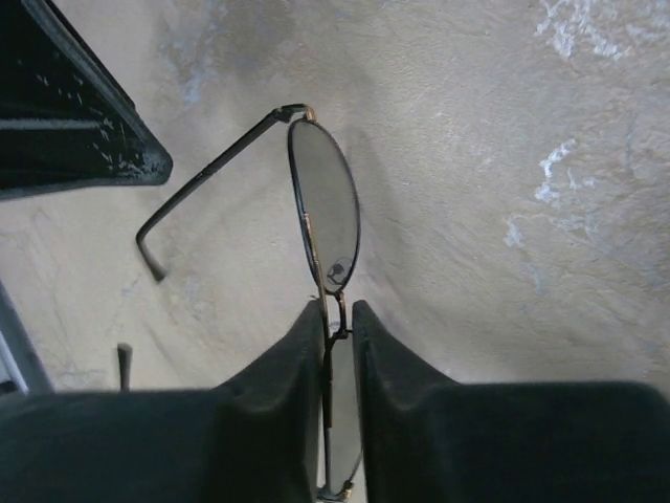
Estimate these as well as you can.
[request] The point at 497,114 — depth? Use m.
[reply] ~0.146 m.
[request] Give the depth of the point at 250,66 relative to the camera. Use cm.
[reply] ~19.5 cm.
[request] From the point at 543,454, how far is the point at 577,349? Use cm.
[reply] ~12.7 cm.
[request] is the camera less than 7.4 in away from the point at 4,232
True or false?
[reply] False.
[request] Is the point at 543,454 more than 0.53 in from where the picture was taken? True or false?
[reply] True.
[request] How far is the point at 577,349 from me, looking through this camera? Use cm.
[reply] ~14.2 cm.
